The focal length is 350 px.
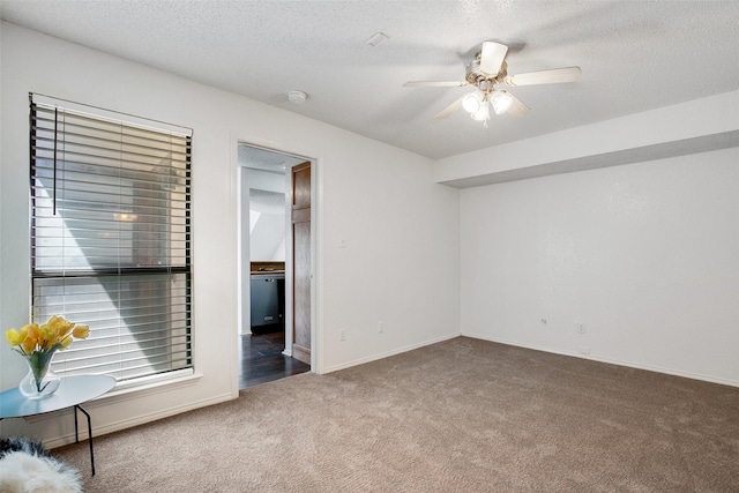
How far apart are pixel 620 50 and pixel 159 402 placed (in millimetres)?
3965

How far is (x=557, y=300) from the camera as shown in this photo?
4359 mm

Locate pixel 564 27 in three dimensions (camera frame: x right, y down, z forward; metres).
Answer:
(1.13, -1.28, 2.04)

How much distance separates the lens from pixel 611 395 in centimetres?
303

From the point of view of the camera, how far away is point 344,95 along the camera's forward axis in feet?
9.66

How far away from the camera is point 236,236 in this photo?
2918mm

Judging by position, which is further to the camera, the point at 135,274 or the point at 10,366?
the point at 135,274

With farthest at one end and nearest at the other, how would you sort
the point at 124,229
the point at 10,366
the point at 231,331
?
1. the point at 231,331
2. the point at 124,229
3. the point at 10,366

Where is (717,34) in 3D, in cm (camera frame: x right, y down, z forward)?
(207, -127, 209)

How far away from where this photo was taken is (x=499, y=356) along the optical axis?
4.20m

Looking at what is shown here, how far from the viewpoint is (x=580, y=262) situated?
13.7 feet

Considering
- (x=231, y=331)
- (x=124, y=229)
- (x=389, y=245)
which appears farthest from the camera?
(x=389, y=245)

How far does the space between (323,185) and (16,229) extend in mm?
2276

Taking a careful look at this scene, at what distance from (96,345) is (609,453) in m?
3.35

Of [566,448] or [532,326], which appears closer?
[566,448]

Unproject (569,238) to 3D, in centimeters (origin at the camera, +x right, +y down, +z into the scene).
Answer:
(243, -10, 427)

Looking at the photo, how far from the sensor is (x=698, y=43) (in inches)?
86.2

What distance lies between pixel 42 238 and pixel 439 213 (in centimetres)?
413

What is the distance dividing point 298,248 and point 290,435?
227 centimetres

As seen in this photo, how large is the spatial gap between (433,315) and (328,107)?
3.02 m

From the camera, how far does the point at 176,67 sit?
8.30 ft

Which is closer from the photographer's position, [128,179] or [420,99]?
[128,179]

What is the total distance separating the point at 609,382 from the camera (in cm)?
333
